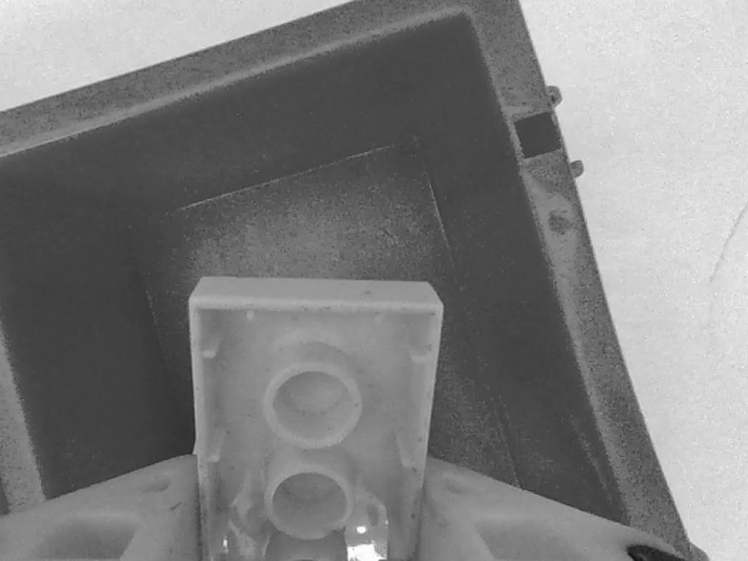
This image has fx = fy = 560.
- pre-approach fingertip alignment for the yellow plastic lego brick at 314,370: 0.1 cm right and 2.8 cm up
